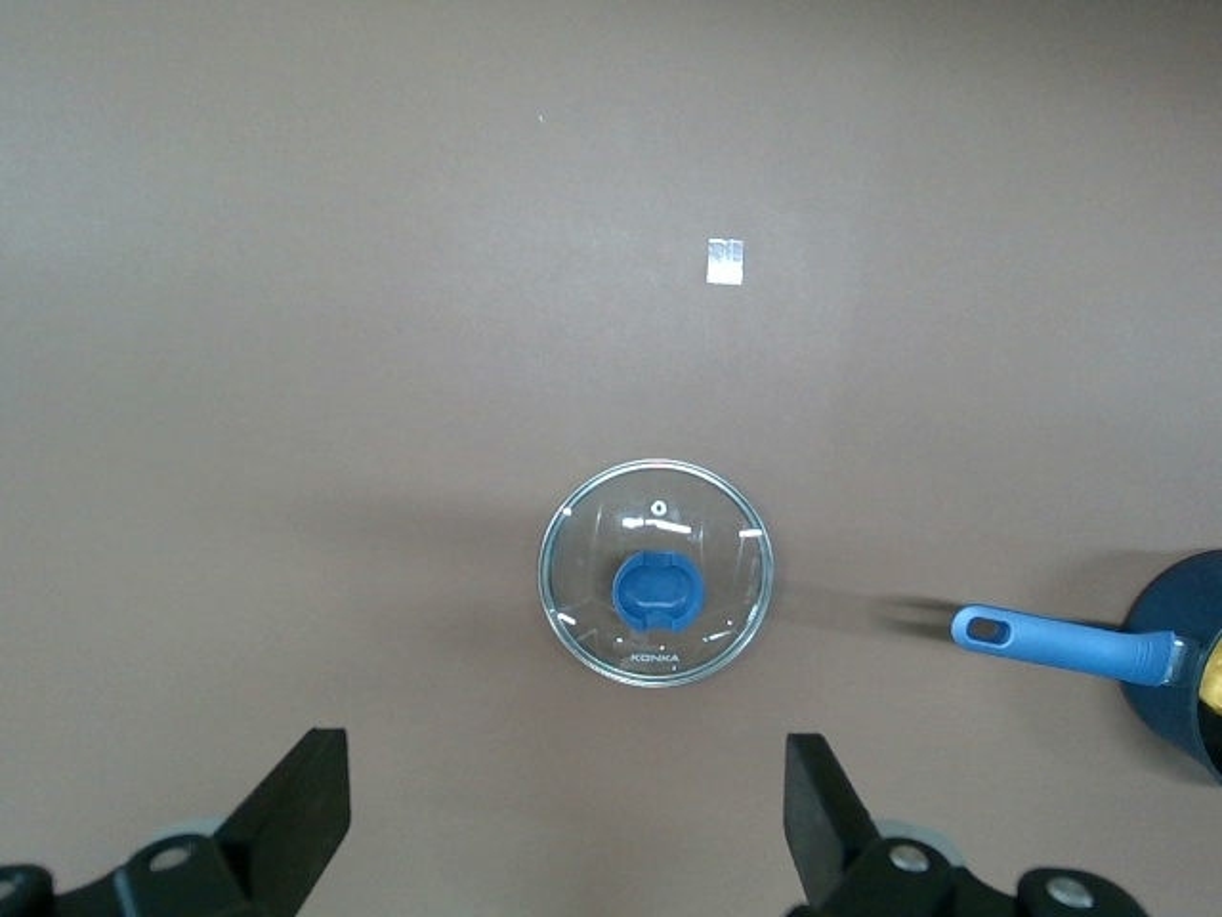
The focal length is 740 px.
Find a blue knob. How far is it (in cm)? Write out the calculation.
Location: (659, 583)
Opposite edges: (613, 591), (703, 591)
Size in pixels = 703 - 613 = 90 px
Real size ≈ 6.1 cm
Distance = focal length · real size / size in pixels = 740 · 6.1 / 90 = 50.2 cm
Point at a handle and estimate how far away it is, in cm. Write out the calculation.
Location: (982, 629)
Opposite edges: (1060, 667), (1067, 622)
Size in pixels = √((1067 - 1060)² + (667 - 622)²) = 46 px
Real size ≈ 2.9 cm
Distance = focal length · real size / size in pixels = 740 · 2.9 / 46 = 46.7 cm
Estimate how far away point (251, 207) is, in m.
0.510
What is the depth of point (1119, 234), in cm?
51.2
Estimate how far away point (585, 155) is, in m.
0.505
